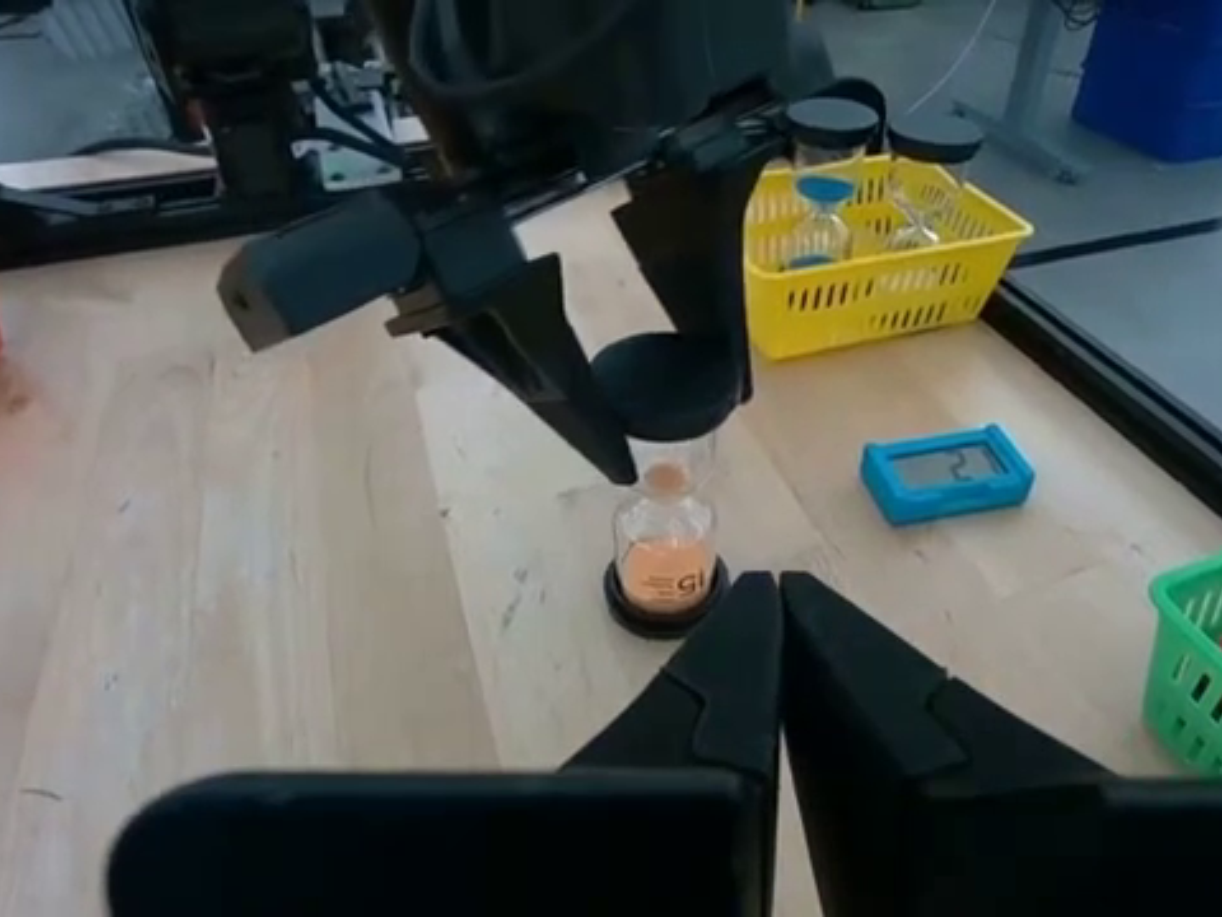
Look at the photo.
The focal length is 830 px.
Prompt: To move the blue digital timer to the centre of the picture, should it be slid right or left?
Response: Left

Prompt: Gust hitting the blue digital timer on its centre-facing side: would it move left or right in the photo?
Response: Right

